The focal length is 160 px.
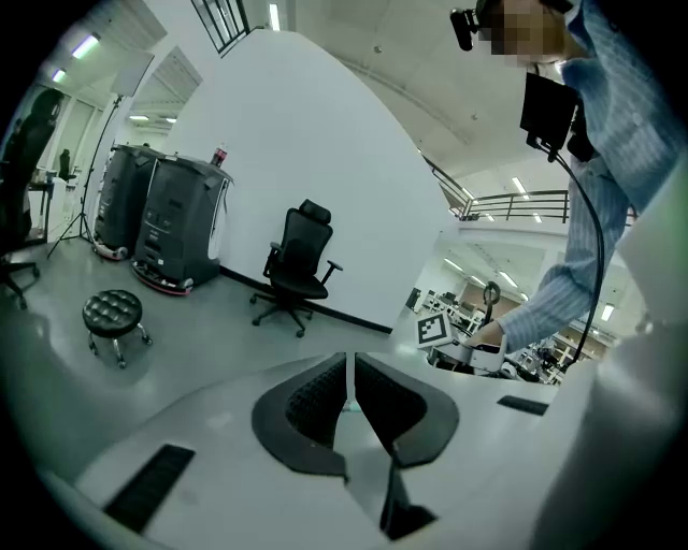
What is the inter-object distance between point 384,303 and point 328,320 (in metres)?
0.80

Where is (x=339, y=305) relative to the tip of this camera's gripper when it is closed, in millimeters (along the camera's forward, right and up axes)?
(1938, -99, -347)

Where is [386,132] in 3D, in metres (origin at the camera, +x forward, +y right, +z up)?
(1.591, 0.493, 1.747)

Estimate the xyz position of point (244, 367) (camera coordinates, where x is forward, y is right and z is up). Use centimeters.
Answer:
(81.2, -61.8, -57.0)

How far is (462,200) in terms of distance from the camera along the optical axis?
3.89 meters

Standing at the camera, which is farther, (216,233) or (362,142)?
(362,142)

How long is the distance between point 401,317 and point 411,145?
10.717 ft

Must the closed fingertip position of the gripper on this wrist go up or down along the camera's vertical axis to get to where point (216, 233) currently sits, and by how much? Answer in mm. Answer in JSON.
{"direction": "up", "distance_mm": 446}

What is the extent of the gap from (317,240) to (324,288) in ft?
1.79

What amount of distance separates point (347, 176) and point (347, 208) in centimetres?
37.1

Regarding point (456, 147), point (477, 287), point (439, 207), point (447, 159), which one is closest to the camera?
point (439, 207)

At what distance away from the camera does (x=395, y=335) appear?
2341 millimetres

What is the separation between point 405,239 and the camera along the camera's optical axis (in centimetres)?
200.3

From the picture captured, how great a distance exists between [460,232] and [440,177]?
1611mm

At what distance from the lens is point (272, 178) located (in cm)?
150.6

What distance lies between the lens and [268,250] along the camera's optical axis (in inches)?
66.95

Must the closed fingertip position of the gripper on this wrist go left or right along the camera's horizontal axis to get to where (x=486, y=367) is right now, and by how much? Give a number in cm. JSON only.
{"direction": "right", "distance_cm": 19.9}

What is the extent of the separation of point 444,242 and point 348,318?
4826 mm

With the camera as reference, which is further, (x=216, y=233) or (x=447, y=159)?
(x=447, y=159)

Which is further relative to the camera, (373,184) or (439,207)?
(439,207)

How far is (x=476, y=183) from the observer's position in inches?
201.52

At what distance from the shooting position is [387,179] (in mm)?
1759

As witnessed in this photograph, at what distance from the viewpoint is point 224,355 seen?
80.7 centimetres

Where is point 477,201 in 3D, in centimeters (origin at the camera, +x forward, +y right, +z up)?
(379.0, 388.6, 216.4)

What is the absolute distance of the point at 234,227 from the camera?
154.8 cm

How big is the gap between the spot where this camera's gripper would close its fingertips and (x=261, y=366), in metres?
1.10

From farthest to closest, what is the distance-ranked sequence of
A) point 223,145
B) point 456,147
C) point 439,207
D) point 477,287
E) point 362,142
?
point 477,287 → point 456,147 → point 439,207 → point 362,142 → point 223,145
